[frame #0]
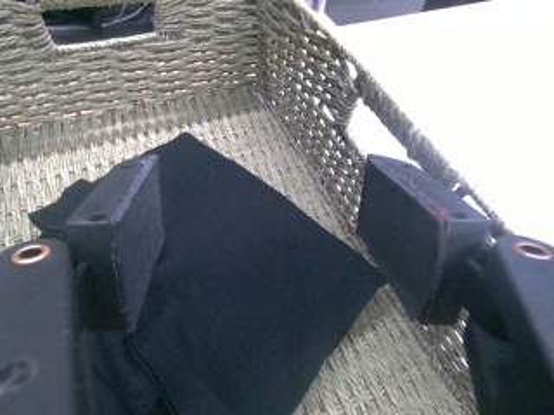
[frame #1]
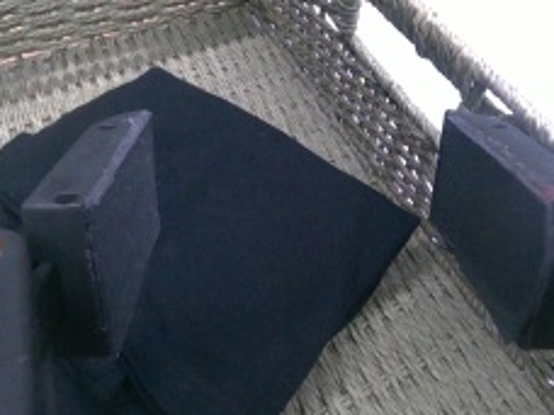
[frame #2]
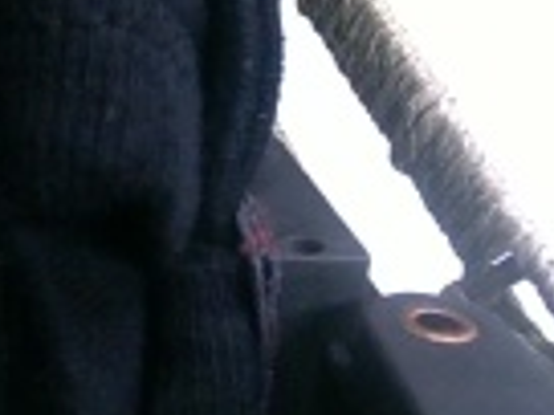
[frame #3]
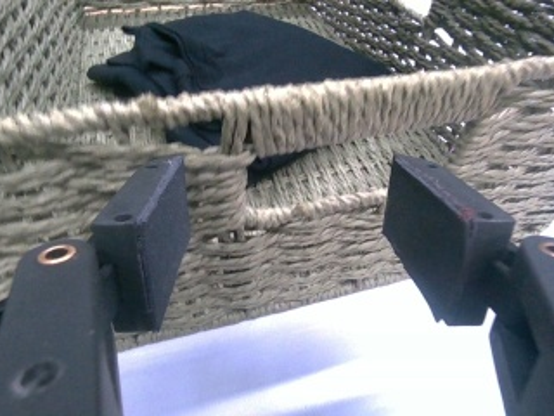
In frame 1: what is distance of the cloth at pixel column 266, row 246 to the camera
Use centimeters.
Estimated at 23.8 cm.
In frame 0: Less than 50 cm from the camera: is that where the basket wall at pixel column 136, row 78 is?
yes
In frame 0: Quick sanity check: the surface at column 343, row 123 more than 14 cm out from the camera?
yes
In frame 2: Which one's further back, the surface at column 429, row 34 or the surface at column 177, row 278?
The surface at column 429, row 34 is further away.
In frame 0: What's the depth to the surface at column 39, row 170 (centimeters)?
Around 28.2 cm.
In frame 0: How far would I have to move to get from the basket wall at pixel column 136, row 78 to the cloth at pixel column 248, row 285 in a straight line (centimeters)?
About 21.2 cm apart.
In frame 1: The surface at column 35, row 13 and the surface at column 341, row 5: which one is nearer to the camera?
The surface at column 341, row 5, by the look of it.
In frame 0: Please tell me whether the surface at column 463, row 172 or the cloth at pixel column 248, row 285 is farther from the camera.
Farther: the cloth at pixel column 248, row 285
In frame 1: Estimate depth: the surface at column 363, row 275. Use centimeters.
Depth: 23.5 cm.
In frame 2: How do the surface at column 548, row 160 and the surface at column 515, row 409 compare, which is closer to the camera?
The surface at column 515, row 409 is closer.
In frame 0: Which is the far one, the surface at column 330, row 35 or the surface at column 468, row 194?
Farther: the surface at column 330, row 35
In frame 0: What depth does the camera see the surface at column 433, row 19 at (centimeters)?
Estimated at 51.7 cm.
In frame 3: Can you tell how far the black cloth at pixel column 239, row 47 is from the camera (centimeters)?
Estimated at 29.9 cm.
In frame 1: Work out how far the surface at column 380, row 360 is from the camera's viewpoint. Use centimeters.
Somewhere near 23.8 cm.
